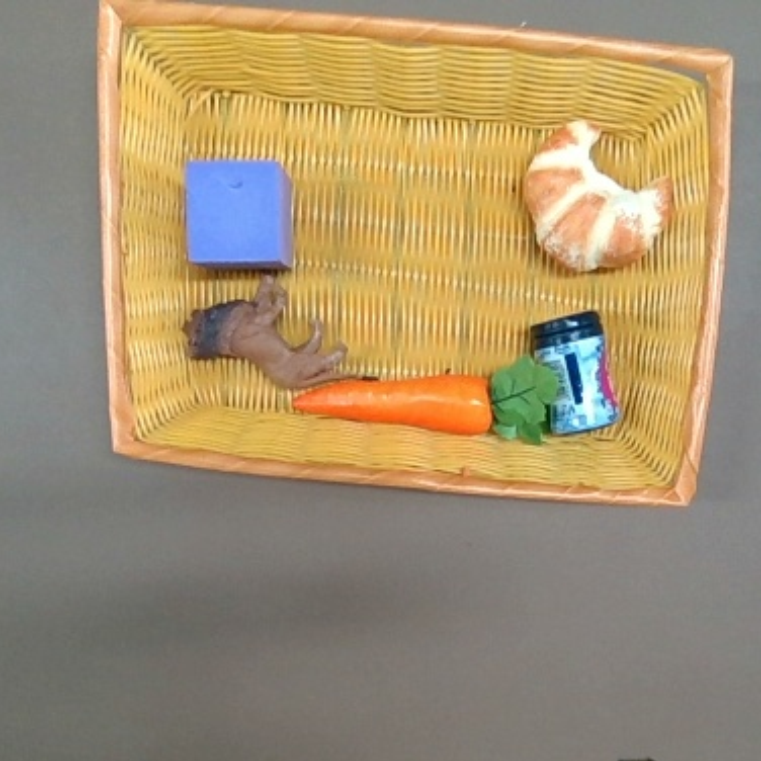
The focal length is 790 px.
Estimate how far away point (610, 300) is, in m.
0.56
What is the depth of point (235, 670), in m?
0.60
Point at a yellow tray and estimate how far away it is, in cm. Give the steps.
Pixel: (407, 126)
Edges: (101, 231), (721, 278)
Size in the image = √((721 - 101)² + (278 - 231)²) = 622 px
True size ≈ 39.3 cm
Distance = focal length × true size / size in the image = 790 × 39.3 / 622 = 49.9 cm
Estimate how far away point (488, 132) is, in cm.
54.2
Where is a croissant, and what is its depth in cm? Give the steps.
Pixel: (596, 223)
Edges: (530, 162), (650, 245)
Size in the image = √((650 - 530)² + (245 - 162)²) = 146 px
True size ≈ 9.6 cm
Distance = focal length × true size / size in the image = 790 × 9.6 / 146 = 51.9 cm
